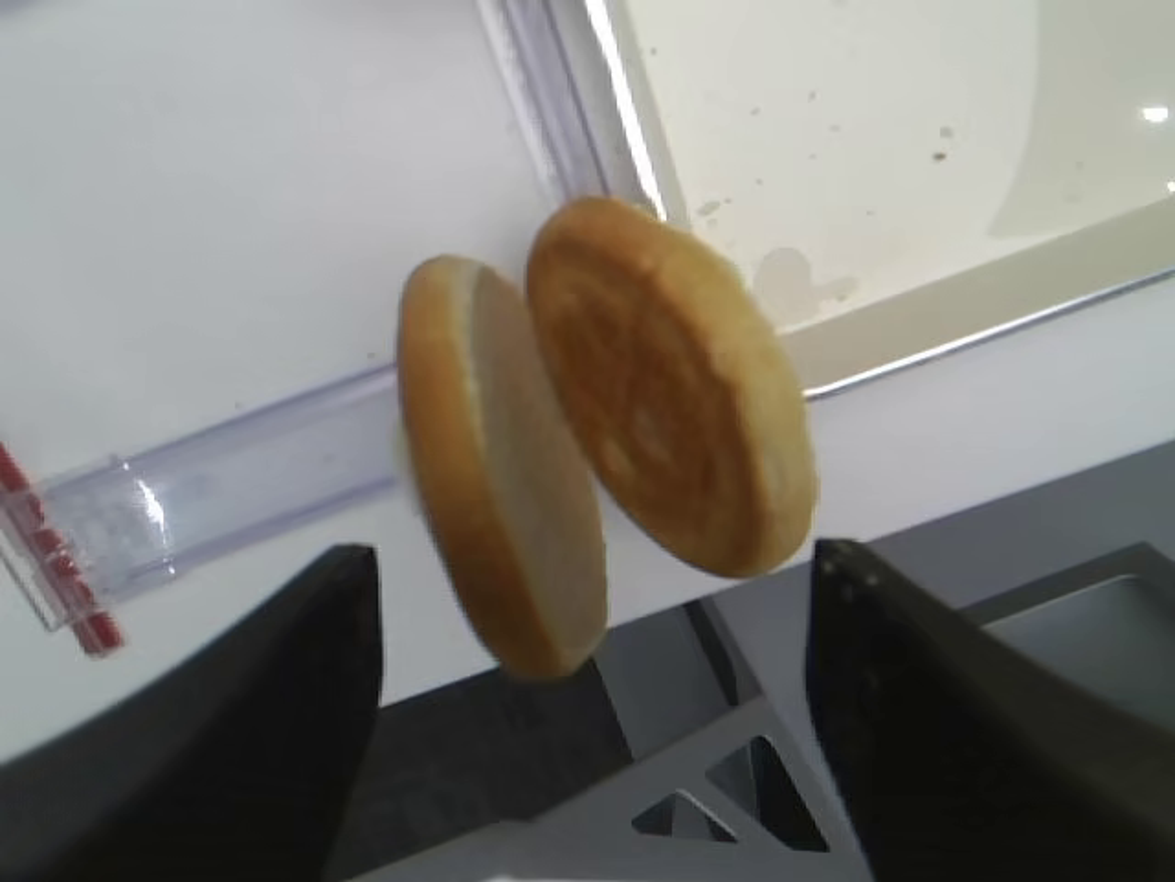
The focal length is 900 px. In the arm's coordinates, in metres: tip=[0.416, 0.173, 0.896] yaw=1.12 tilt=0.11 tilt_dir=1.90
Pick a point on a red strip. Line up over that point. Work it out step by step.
Red strip: at (100, 634)
Going straight down, the gripper lands at: (559, 408)
Gap right in the picture ≈ -0.129 m
Gap up in the picture ≈ -0.076 m
Picture right, in the arm's axes = (cos(yaw), sin(yaw)) = (cos(1.12), sin(1.12)) = (0.436, 0.900)
Picture up, in the arm's axes = (-sin(yaw), cos(yaw)) = (-0.900, 0.436)
Move = gap right × picture right + gap up × picture up = -0.129 × (0.436, 0.900) + (-0.076) × (-0.900, 0.436) = (0.012, -0.149) m
Goal = tip + move = (0.416, 0.173) + (0.012, -0.149) = (0.428, 0.024) m
Distance to move = √(0.012² + (-0.149)²) = 0.149 m
Lined up before moving (within 0.02 m)? 0.149 ≥ 0.02, so no
